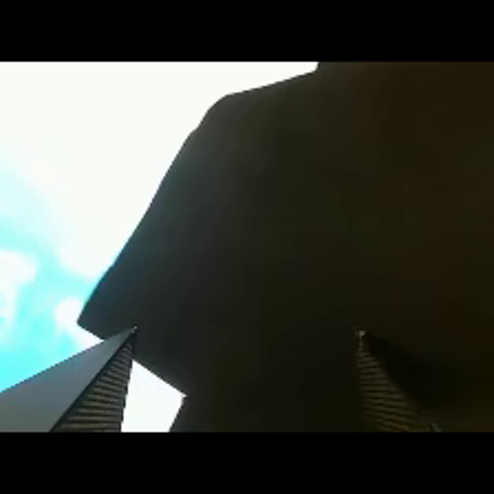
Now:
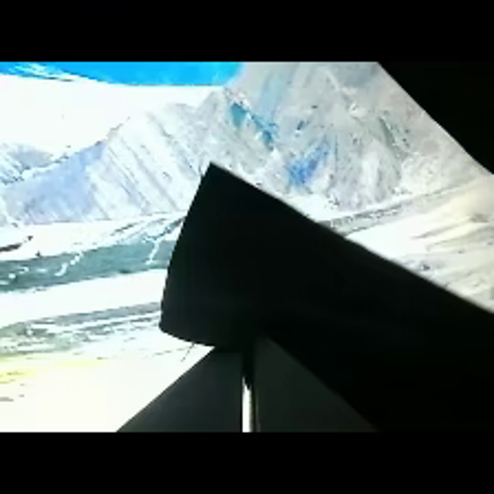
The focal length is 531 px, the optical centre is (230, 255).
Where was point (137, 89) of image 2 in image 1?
out of view
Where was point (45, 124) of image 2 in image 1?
out of view
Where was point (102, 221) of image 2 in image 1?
out of view
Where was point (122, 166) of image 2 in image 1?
out of view
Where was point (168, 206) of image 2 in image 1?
out of view
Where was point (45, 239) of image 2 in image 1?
out of view
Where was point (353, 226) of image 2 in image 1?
out of view
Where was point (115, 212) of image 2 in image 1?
out of view
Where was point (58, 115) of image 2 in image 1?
out of view
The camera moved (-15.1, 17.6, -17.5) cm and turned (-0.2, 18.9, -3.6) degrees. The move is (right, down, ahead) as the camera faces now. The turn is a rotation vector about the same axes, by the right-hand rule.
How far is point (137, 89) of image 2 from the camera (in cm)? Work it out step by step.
Same point in image 1: out of view, so can't triangulate
Estimated depth ≈ 34.1 cm
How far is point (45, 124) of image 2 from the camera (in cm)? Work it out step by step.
Same point in image 1: out of view, so can't triangulate
Estimated depth ≈ 32.4 cm
